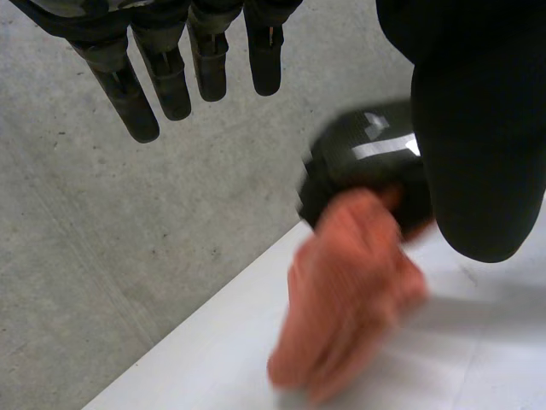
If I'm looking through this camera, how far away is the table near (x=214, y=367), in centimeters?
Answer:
About 46.3 cm
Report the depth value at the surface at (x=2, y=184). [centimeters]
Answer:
About 53.9 cm
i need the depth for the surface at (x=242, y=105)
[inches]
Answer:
About 33.7 in
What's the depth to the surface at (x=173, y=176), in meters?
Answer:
About 0.718 m
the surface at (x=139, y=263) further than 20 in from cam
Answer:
Yes
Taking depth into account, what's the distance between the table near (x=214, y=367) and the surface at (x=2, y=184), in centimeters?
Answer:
About 44.9 cm
